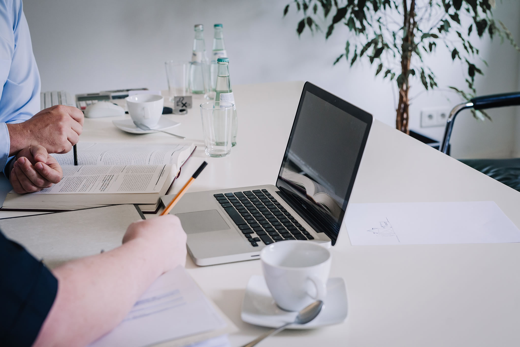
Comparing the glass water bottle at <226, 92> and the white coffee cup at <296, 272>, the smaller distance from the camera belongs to the white coffee cup.
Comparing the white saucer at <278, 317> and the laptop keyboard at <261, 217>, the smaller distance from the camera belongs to the white saucer.
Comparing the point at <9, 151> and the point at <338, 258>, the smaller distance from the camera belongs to the point at <338, 258>.
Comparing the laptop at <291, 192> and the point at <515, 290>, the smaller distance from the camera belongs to the point at <515, 290>.
